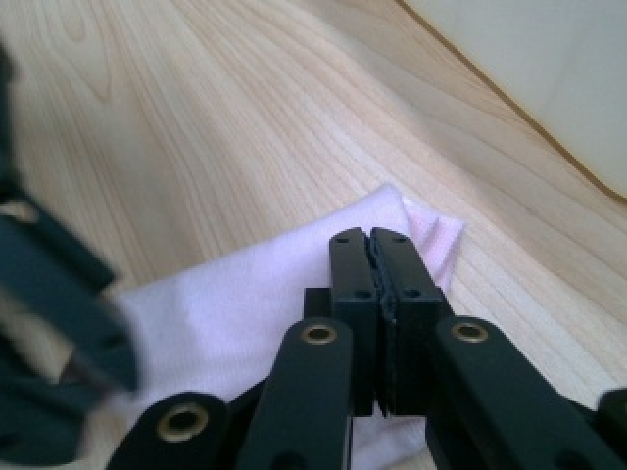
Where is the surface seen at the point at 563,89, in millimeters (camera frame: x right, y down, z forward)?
(86, -50, 142)

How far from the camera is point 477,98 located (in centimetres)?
17.4

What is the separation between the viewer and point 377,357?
0.076 metres

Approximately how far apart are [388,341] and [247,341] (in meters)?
0.037

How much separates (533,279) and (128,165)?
146 mm

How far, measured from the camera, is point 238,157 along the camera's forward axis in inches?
6.32

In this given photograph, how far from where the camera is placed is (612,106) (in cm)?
12.9

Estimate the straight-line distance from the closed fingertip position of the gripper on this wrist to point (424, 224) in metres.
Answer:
0.035

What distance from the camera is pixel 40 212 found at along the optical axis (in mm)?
81

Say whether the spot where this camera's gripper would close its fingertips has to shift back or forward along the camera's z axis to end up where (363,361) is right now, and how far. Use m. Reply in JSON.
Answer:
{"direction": "back", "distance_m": 0.037}

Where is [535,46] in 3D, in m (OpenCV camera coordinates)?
(0.078, -0.066, 0.145)

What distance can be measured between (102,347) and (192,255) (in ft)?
0.203

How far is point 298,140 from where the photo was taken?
164 mm

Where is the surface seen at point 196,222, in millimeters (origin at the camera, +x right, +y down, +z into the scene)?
(-39, -4, 145)

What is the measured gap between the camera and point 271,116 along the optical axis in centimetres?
17.2

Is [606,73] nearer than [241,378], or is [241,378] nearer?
[241,378]

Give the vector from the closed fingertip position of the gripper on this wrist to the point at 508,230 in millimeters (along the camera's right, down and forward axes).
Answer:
(52, -8, 28)

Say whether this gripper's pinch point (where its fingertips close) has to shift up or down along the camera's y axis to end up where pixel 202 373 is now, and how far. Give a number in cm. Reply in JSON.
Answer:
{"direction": "down", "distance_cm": 2.5}

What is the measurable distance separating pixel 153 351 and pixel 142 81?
0.133m

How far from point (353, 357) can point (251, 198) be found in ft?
0.310

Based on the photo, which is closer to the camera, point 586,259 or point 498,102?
point 586,259

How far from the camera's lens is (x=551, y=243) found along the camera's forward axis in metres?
0.136

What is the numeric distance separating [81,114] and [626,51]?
0.634 ft

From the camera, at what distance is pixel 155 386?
97mm

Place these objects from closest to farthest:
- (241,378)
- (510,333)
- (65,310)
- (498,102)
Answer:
(65,310) → (241,378) → (510,333) → (498,102)

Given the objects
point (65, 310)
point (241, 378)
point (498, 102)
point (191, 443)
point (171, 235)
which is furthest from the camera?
point (498, 102)
